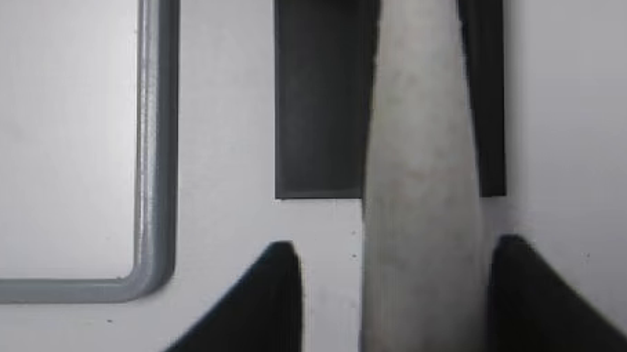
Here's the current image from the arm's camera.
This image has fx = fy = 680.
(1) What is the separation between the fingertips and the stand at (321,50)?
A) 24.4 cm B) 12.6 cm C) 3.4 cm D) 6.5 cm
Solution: B)
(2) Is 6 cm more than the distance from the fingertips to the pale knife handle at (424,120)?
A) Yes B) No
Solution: A)
